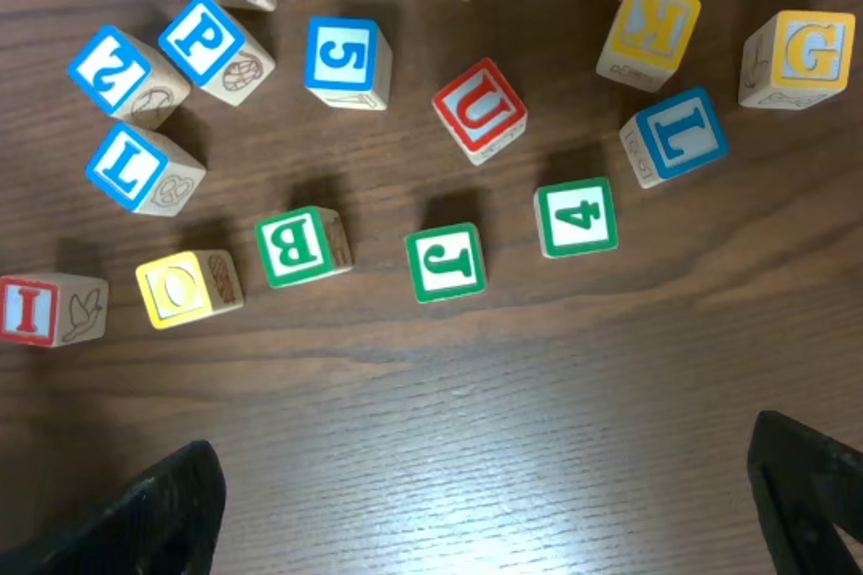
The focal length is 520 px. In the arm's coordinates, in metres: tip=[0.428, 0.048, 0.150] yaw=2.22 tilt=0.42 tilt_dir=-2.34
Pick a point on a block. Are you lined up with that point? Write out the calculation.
Block: at (796, 61)
Going straight down, the gripper lands at: (493, 354)
Error right in the image ≈ 0.122 m
Error up in the image ≈ 0.125 m
Image right, in the arm's axes = (cos(yaw), sin(yaw)) = (cos(2.22), sin(2.22)) = (-0.605, 0.797)
Image up, in the arm's axes = (-sin(yaw), cos(yaw)) = (-0.797, -0.605)
Move = error right × image right + error up × image up = 0.122 × (-0.605, 0.797) + 0.125 × (-0.797, -0.605) = (-0.173, 0.022) m
Goal = tip + move = (0.428, 0.048) + (-0.173, 0.022) = (0.255, 0.070) m
Distance to move = √((-0.173)² + 0.022²) = 0.174 m
Lined up (within 0.02 m)? 0.174 ≥ 0.02, so no
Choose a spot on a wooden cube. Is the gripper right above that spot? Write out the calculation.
Wooden cube: at (189, 281)
Going straight down, the gripper lands at: (493, 354)
Error right in the image ≈ -0.134 m
Error up in the image ≈ 0.034 m
Image right, in the arm's axes = (cos(yaw), sin(yaw)) = (cos(2.22), sin(2.22)) = (-0.605, 0.797)
Image up, in the arm's axes = (-sin(yaw), cos(yaw)) = (-0.797, -0.605)
Move = error right × image right + error up × image up = -0.134 × (-0.605, 0.797) + 0.034 × (-0.797, -0.605) = (0.054, -0.127) m
Goal = tip + move = (0.428, 0.048) + (0.054, -0.127) = (0.482, -0.079) m
Distance to move = √(0.054² + (-0.127)²) = 0.138 m
Lined up (within 0.02 m)? 0.138 ≥ 0.02, so no
